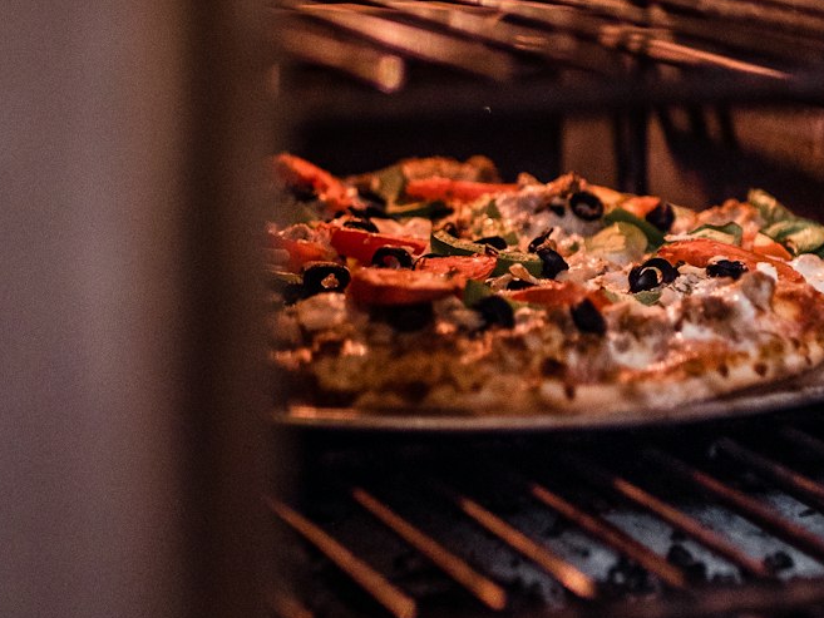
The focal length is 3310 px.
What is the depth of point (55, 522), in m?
0.830
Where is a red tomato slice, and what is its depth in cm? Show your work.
Position in the image: (418, 278)
Endpoints: (349, 295), (493, 263)
Span in the image = sqrt((493 - 349)^2 + (295 - 263)^2) = 148 px
Real span ≈ 5.7 cm
Depth = focal length * real span / span in the image = 3310 * 5.7 / 148 = 127.5 cm
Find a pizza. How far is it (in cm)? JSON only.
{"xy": [559, 296], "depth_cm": 129.4}
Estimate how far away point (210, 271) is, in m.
0.821
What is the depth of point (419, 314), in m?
1.256
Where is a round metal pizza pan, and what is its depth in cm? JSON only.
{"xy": [628, 419], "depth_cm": 118.9}
